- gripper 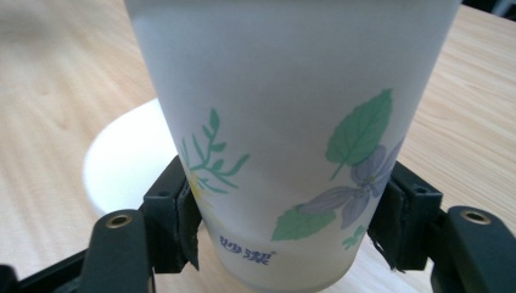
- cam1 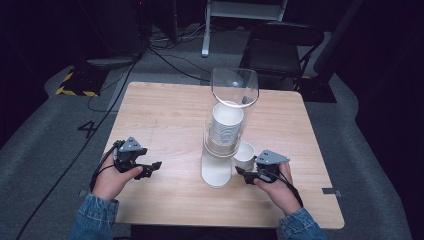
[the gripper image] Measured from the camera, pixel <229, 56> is thirty-eight millimetres away.
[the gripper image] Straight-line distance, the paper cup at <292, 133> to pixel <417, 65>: twenty-three millimetres.
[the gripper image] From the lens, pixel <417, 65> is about forty-two millimetres away.
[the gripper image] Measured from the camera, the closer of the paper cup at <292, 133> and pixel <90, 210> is the paper cup at <292, 133>.
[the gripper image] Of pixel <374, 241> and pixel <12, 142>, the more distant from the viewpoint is pixel <12, 142>.
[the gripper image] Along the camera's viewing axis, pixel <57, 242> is one hundred thirty-nine millimetres out.
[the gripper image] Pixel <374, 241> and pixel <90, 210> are one hundred forty-nine millimetres apart.
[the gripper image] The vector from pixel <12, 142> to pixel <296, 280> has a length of two hundred twelve millimetres.
